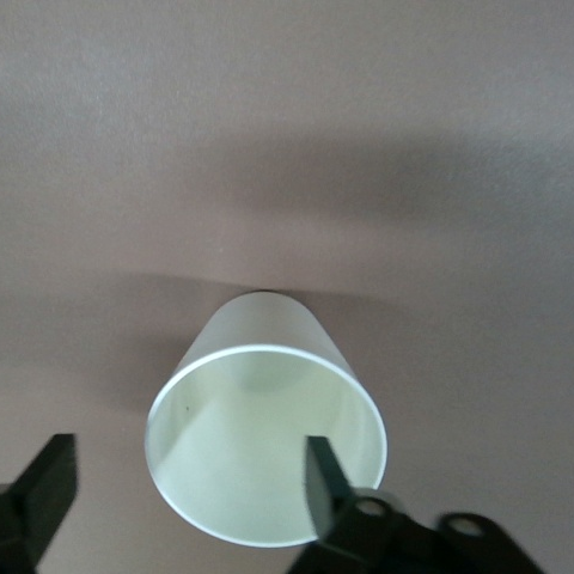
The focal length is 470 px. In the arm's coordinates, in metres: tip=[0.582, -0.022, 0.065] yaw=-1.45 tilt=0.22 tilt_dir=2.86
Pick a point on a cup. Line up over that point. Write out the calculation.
Cup: at (264, 382)
Going straight down, the gripper lands at: (194, 446)
Gap right in the picture ≈ 0.027 m
Gap up in the picture ≈ -0.002 m
Picture right, in the arm's axes = (cos(yaw), sin(yaw)) = (cos(-1.45), sin(-1.45)) = (0.121, -0.993)
Picture up, in the arm's axes = (-sin(yaw), cos(yaw)) = (0.993, 0.121)
Move = gap right × picture right + gap up × picture up = 0.027 × (0.121, -0.993) + (-0.002) × (0.993, 0.121) = (0.001, -0.027) m
Target = tip + move = (0.582, -0.022) + (0.001, -0.027) = (0.583, -0.049) m
Length of the move = √(0.001² + (-0.027)²) = 0.027 m
Lined up before moving (within 0.02 m)? 0.027 ≥ 0.02, so no
